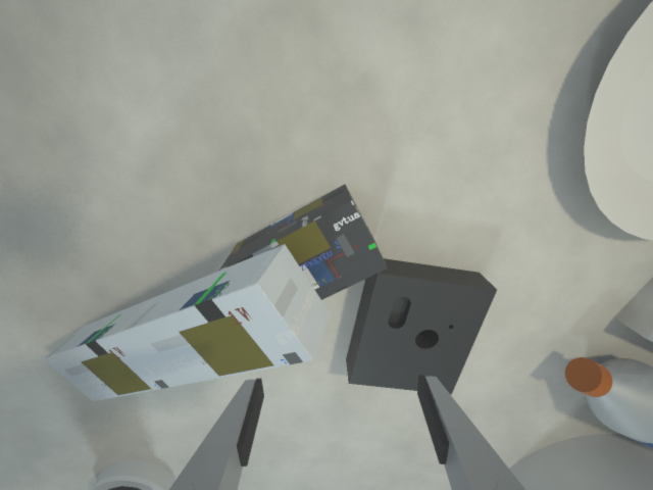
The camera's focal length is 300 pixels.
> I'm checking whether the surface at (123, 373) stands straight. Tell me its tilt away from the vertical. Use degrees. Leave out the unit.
73
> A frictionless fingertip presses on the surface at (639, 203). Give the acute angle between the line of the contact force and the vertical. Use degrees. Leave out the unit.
29
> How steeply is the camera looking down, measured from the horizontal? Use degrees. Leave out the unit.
68
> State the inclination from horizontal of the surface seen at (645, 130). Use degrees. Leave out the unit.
0
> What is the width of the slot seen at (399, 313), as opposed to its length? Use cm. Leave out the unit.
1.4
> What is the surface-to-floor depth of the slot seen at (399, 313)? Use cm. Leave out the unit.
0.8
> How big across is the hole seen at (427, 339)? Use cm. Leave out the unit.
2.0
